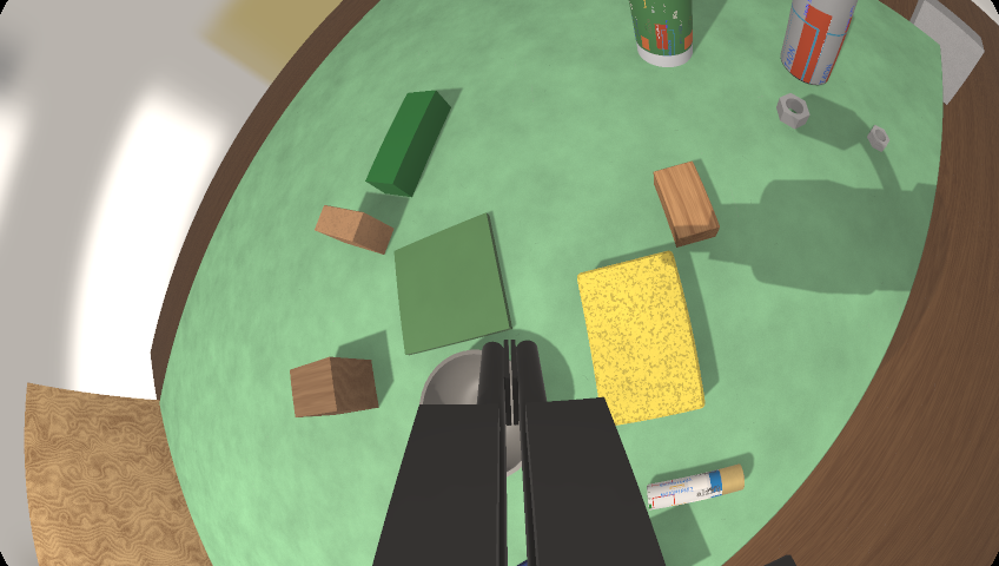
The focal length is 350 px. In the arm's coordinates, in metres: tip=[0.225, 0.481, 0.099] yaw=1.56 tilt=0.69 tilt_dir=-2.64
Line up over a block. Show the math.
Block: at (686, 204)
Where the gripper would land if lowered vertically: (584, 362)
Gap right in the picture ≈ 0.085 m
Gap up in the picture ≈ 0.096 m
Picture right, in the arm's axes = (cos(yaw), sin(yaw)) = (cos(1.56), sin(1.56)) = (0.011, 1.000)
Picture up, in the arm's axes = (-sin(yaw), cos(yaw)) = (-1.000, 0.011)
Move = gap right · picture right + gap up · picture up = 0.085 · (0.011, 1.000) + 0.096 · (-1.000, 0.011) = (-0.095, 0.086) m
Goal = tip + move = (0.225, 0.481) + (-0.095, 0.086) = (0.130, 0.567) m
Distance to move = √((-0.095)² + 0.086²) = 0.128 m
Already lined up (within 0.02 m)? 0.128 ≥ 0.02, so no
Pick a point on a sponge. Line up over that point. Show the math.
Sponge: at (641, 339)
Where the gripper would land if lowered vertically: (584, 362)
Gap right in the picture ≈ 0.042 m
Gap up in the picture ≈ 0.011 m
Picture right, in the arm's axes = (cos(yaw), sin(yaw)) = (cos(1.56), sin(1.56)) = (0.011, 1.000)
Picture up, in the arm's axes = (-sin(yaw), cos(yaw)) = (-1.000, 0.011)
Move = gap right · picture right + gap up · picture up = 0.042 · (0.011, 1.000) + 0.011 · (-1.000, 0.011) = (-0.011, 0.042) m
Goal = tip + move = (0.225, 0.481) + (-0.011, 0.042) = (0.214, 0.523) m
Distance to move = √((-0.011)² + 0.042²) = 0.043 m
Already lined up (within 0.02 m)? 0.043 ≥ 0.02, so no
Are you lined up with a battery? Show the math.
Battery: at (695, 487)
Where the gripper would land if lowered vertically: (584, 362)
Gap right in the picture ≈ 0.075 m
Gap up in the picture ≈ -0.088 m
Picture right, in the arm's axes = (cos(yaw), sin(yaw)) = (cos(1.56), sin(1.56)) = (0.011, 1.000)
Picture up, in the arm's axes = (-sin(yaw), cos(yaw)) = (-1.000, 0.011)
Move = gap right · picture right + gap up · picture up = 0.075 · (0.011, 1.000) + (-0.088) · (-1.000, 0.011) = (0.089, 0.074) m
Goal = tip + move = (0.225, 0.481) + (0.089, 0.074) = (0.314, 0.555) m
Distance to move = √(0.089² + 0.074²) = 0.116 m
Lined up (within 0.02 m)? 0.116 ≥ 0.02, so no
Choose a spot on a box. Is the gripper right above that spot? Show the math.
Box: at (355, 229)
Where the gripper would land if lowered vertically: (584, 362)
Gap right in the picture ≈ -0.180 m
Gap up in the picture ≈ 0.120 m
Picture right, in the arm's axes = (cos(yaw), sin(yaw)) = (cos(1.56), sin(1.56)) = (0.011, 1.000)
Picture up, in the arm's axes = (-sin(yaw), cos(yaw)) = (-1.000, 0.011)
Move = gap right · picture right + gap up · picture up = -0.180 · (0.011, 1.000) + 0.120 · (-1.000, 0.011) = (-0.122, -0.179) m
Goal = tip + move = (0.225, 0.481) + (-0.122, -0.179) = (0.103, 0.302) m
Distance to move = √((-0.122)² + (-0.179)²) = 0.217 m
Lined up (within 0.02 m)? 0.217 ≥ 0.02, so no
